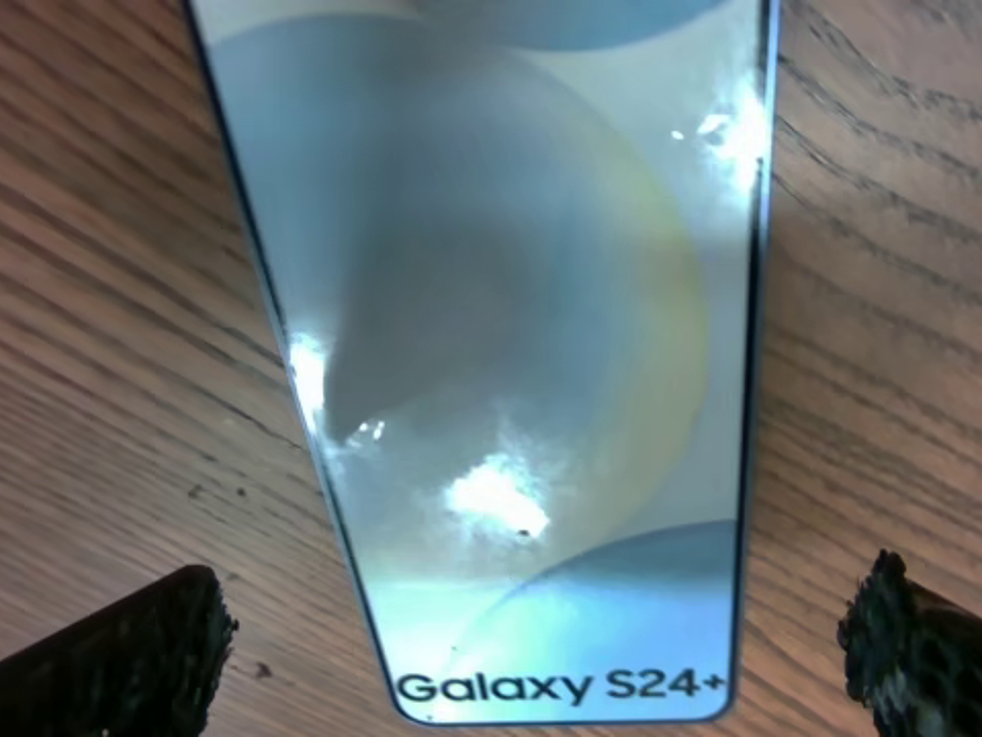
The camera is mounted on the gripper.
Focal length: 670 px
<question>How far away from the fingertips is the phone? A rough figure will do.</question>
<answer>approximately 64 mm</answer>
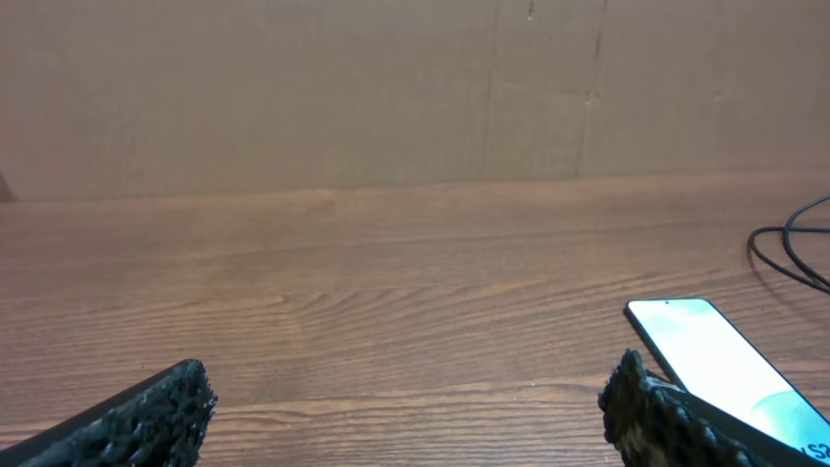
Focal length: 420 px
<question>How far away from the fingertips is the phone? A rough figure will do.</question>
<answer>approximately 314 mm</answer>
